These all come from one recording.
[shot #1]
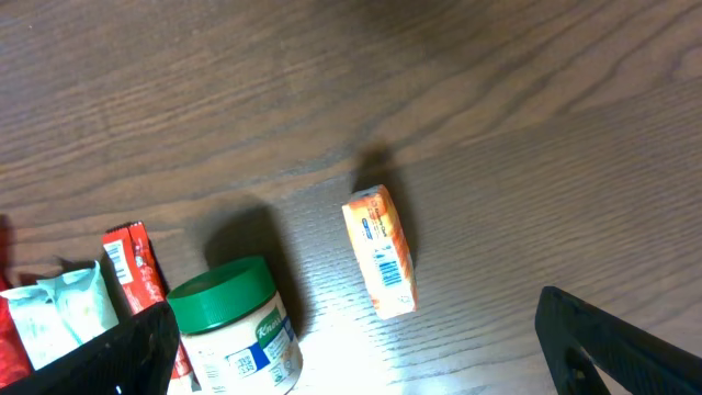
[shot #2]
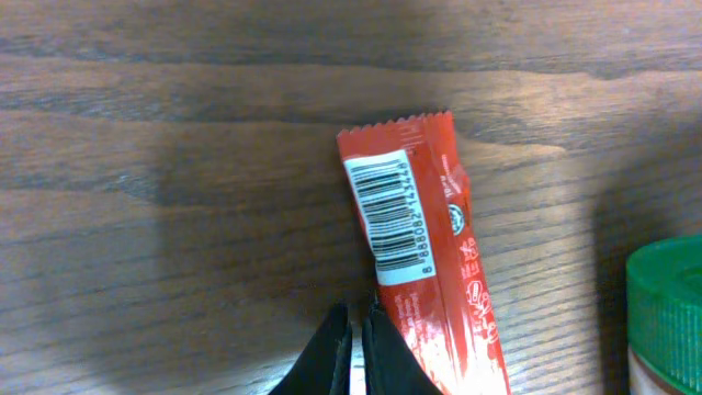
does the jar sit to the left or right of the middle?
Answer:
Right.
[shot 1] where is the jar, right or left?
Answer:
Left.
